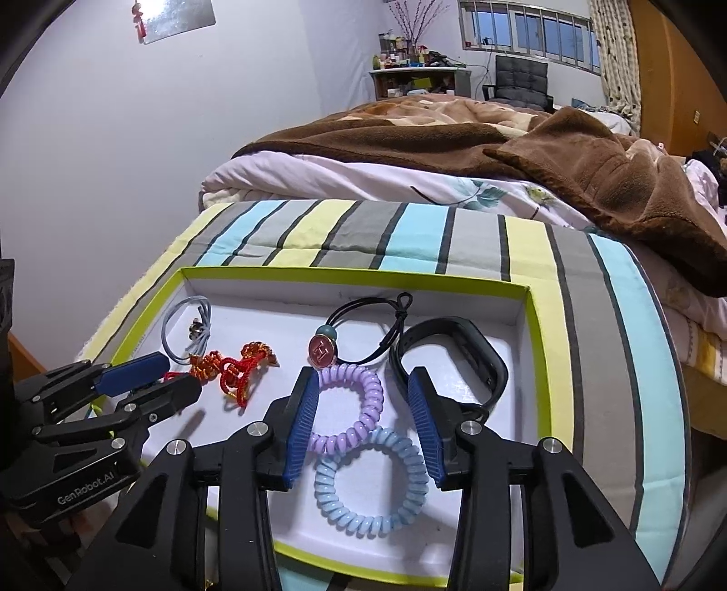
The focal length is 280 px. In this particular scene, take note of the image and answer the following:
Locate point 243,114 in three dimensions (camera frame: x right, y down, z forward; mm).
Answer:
(-599, -968, 1084)

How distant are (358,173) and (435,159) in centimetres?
18.3

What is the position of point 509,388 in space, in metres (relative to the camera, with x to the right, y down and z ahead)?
(0.082, 0.046, 0.135)

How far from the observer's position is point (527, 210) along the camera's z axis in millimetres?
332

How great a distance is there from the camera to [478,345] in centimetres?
13.7

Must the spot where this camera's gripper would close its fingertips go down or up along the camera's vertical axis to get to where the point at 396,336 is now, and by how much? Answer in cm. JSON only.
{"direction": "up", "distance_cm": 1.9}

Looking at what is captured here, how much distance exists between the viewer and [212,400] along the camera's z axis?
15.5 cm

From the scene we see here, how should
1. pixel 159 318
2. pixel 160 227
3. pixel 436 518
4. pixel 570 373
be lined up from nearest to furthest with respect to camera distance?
pixel 436 518
pixel 570 373
pixel 159 318
pixel 160 227

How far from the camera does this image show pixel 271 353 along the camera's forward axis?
0.163 metres

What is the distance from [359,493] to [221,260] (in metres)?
0.252

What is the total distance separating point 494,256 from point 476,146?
0.428 m

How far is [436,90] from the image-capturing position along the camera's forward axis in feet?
5.677

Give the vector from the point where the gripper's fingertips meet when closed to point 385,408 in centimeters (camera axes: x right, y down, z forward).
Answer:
(1.1, 1.7, 1.1)

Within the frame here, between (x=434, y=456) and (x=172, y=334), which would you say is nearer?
(x=434, y=456)

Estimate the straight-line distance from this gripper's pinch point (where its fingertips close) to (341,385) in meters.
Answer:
0.028

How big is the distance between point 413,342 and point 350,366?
0.124 ft

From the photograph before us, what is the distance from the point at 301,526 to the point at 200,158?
140.4 centimetres

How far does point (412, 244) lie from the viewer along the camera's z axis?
0.226 meters

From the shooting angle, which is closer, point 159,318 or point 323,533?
point 323,533

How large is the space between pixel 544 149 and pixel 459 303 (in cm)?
47.3

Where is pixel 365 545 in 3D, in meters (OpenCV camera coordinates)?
(0.002, 0.109, 0.092)

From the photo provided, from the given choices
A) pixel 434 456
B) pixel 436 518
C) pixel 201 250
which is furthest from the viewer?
pixel 201 250

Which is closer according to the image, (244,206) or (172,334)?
(172,334)

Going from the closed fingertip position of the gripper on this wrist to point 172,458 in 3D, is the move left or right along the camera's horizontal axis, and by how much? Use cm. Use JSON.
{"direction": "left", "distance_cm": 5.5}

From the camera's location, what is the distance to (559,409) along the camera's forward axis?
0.119m

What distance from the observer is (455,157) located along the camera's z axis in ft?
1.613

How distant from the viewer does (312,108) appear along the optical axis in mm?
1433
